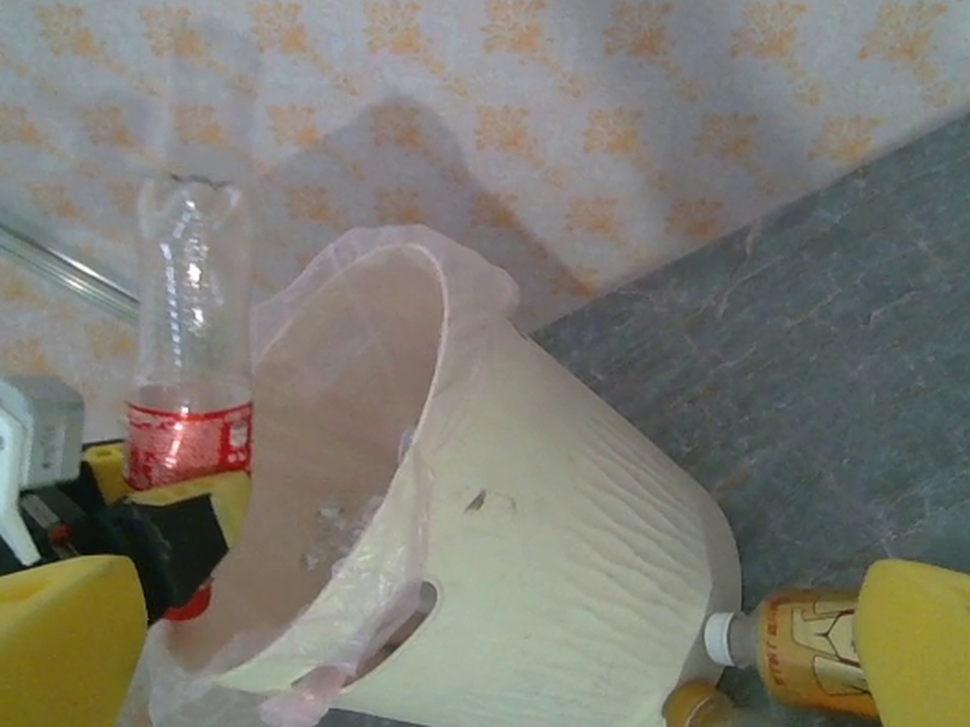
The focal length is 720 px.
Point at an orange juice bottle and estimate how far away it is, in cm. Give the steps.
Pixel: (799, 639)
Edge pixels: (791, 591), (791, 703)
Span in the image = 703 − 591 = 112 px
Actual span ≈ 5.8 cm
Depth = focal length × actual span ÷ span in the image = 720 × 5.8 ÷ 112 = 37.3 cm
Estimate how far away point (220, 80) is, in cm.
61.8
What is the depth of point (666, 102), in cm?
58.5
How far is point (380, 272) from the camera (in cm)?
47.1
